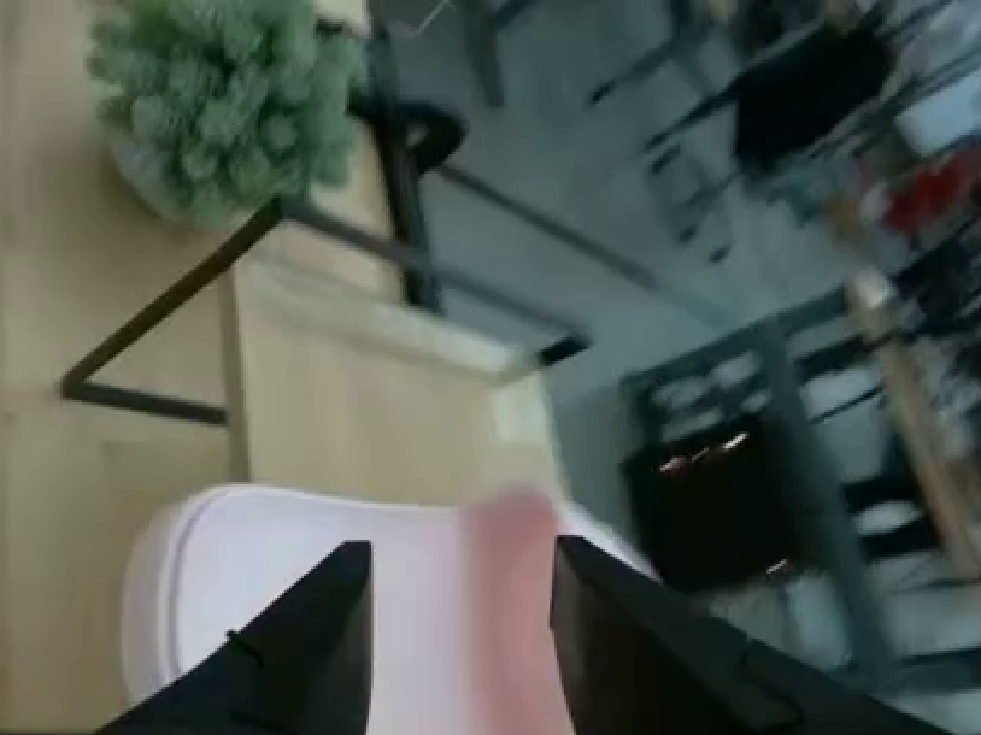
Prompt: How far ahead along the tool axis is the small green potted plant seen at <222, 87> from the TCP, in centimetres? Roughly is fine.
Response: 31 centimetres.

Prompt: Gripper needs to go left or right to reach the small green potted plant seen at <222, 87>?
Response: Should be left.

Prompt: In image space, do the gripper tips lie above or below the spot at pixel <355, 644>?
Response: The gripper tips appear above the spot at pixel <355, 644> in the frame.

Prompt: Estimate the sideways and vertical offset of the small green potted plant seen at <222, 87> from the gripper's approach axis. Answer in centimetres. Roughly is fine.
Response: Go 9 centimetres left and 8 centimetres up.

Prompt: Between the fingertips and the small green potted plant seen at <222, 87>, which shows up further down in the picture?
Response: In the picture, the fingertips appear further down.

